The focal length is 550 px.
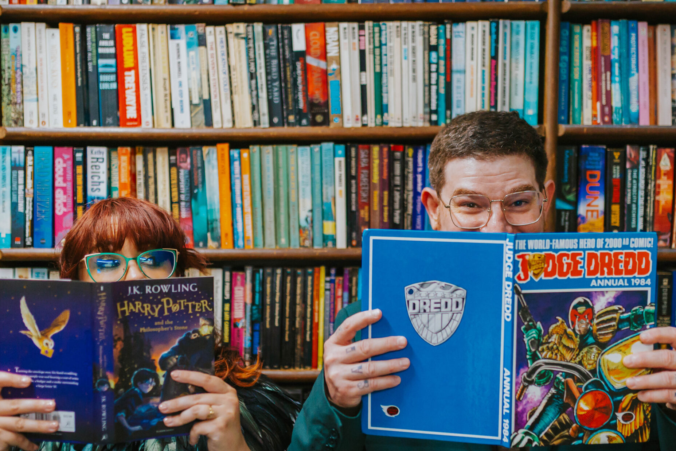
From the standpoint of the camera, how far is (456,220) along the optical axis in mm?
1053

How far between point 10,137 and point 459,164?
1.41m

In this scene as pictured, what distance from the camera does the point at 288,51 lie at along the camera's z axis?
1713 millimetres

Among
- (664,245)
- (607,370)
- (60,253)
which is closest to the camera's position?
(607,370)

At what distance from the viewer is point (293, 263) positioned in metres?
1.85

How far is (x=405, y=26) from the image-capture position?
1688 millimetres

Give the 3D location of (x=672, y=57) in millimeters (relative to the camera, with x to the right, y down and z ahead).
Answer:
(1009, -504, 1665)

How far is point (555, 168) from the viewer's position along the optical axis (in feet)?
5.38

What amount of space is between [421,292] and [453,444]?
0.30 m

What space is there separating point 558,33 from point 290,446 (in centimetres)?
141

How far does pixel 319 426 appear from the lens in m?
0.84

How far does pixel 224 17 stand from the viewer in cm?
173

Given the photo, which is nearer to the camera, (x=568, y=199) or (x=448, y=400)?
(x=448, y=400)

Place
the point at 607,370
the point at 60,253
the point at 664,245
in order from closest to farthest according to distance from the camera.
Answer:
the point at 607,370 → the point at 60,253 → the point at 664,245

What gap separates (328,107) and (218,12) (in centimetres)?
43

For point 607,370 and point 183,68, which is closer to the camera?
point 607,370

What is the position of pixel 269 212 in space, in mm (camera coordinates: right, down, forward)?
(-215, -38, 1714)

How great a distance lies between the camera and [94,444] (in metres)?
1.05

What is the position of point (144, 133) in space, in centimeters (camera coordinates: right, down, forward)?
(-59, -28, 169)

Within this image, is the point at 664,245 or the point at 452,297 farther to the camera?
the point at 664,245

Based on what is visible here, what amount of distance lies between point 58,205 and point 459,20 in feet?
4.53

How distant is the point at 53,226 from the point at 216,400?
1.09 metres

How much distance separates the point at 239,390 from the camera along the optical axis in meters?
1.16
